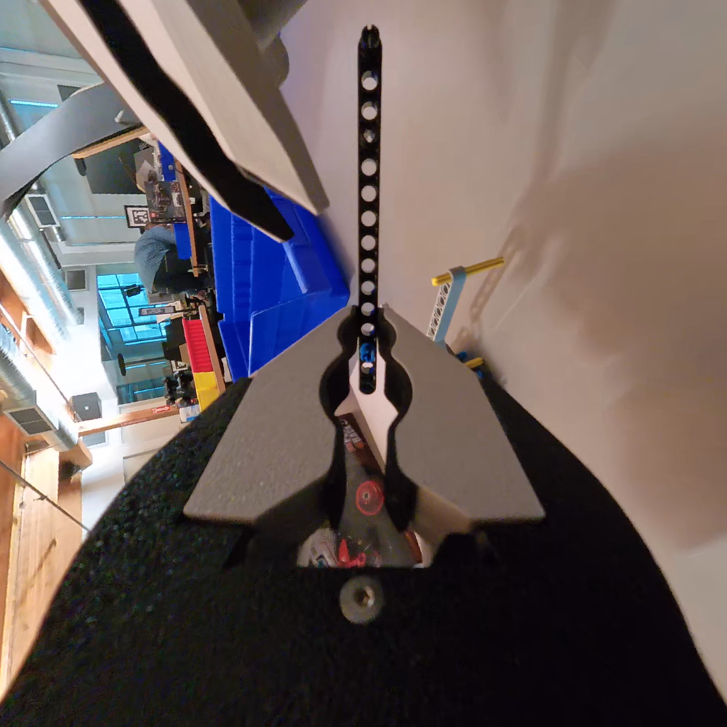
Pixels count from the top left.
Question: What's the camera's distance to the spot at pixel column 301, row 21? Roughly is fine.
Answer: 35 cm

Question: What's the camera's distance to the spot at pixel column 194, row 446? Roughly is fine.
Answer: 8 cm

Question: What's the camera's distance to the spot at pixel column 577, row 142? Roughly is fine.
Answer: 15 cm

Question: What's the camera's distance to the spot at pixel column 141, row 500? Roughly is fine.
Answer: 7 cm

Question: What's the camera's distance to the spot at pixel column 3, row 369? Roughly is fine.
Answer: 400 cm

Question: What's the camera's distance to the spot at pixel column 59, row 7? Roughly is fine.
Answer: 11 cm

